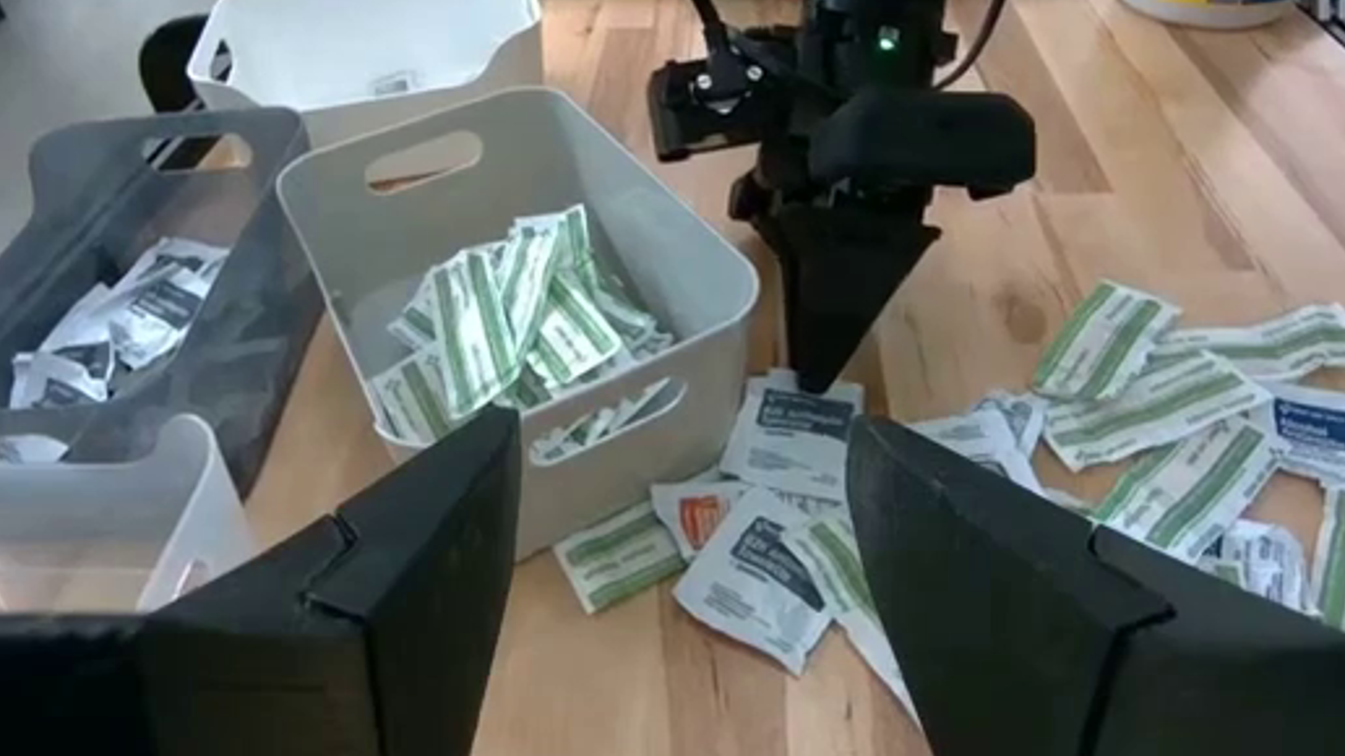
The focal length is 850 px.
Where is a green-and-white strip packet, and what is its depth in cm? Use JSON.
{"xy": [1093, 361], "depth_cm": 35.1}
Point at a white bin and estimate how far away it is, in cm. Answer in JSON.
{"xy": [374, 233], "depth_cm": 40.9}
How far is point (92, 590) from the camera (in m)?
0.316
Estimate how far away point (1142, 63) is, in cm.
53.0
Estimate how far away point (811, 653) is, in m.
0.274
